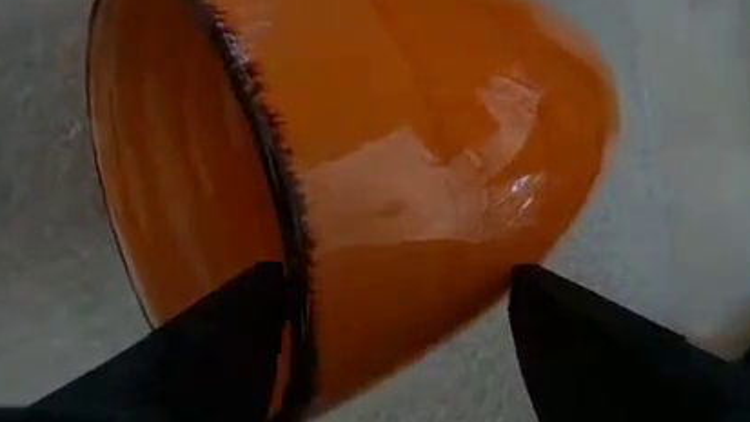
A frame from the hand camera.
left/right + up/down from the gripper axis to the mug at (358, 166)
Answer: Left 0.8 centimetres, up 2.9 centimetres
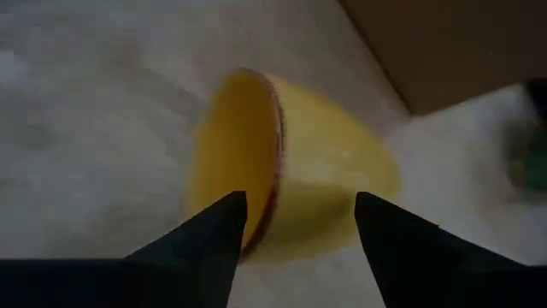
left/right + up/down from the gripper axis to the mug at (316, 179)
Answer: Right 0.5 centimetres, up 1.2 centimetres
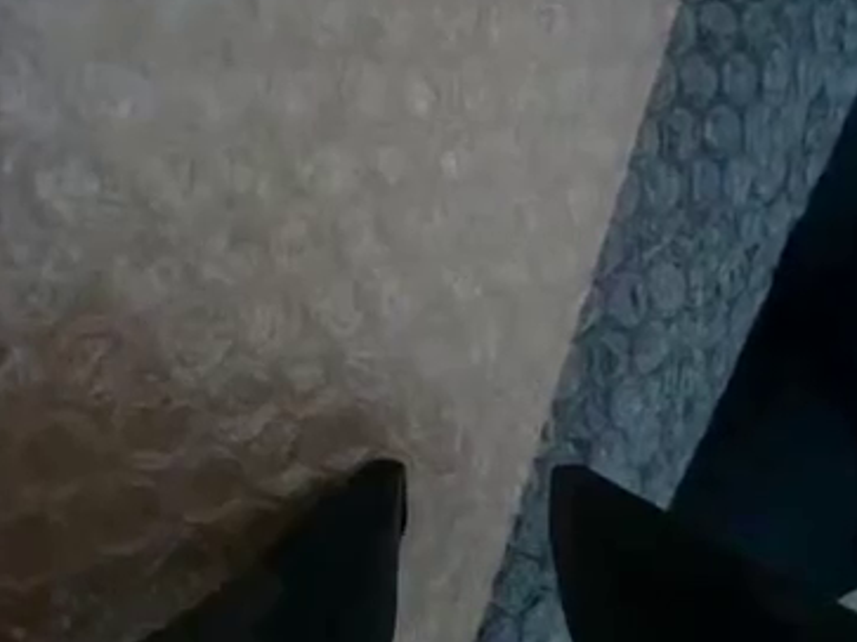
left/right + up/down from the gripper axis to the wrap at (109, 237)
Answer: Left 3.9 centimetres, up 4.1 centimetres
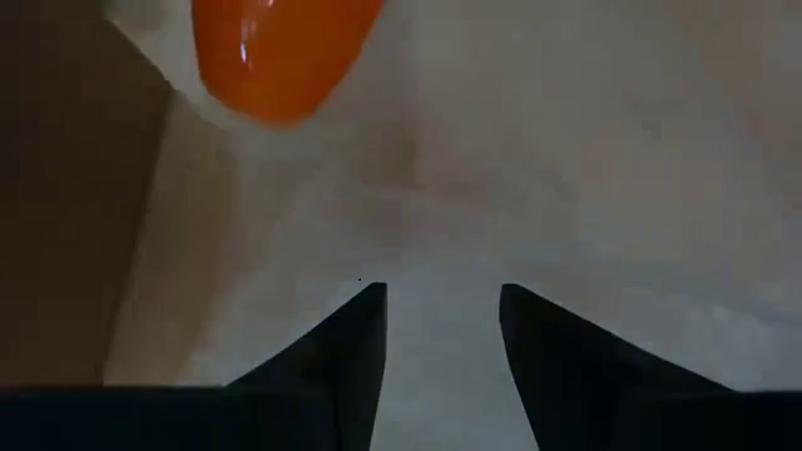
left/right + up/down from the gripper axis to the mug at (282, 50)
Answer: Left 7.0 centimetres, up 7.0 centimetres
